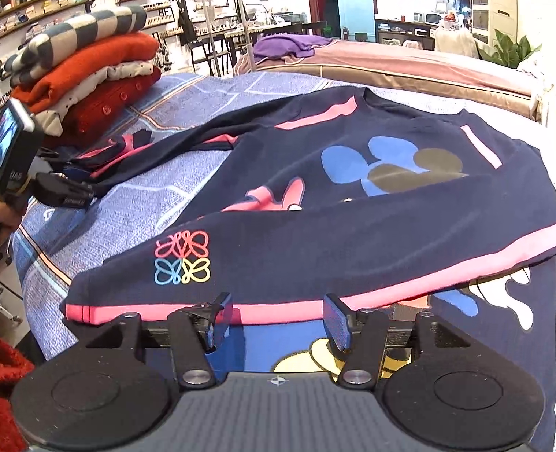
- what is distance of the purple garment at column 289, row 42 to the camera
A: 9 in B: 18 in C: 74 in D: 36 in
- D
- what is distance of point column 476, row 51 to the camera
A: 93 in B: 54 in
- B
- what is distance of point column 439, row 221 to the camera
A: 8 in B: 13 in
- A
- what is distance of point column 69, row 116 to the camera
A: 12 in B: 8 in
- A
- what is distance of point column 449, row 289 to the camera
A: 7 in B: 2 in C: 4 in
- A
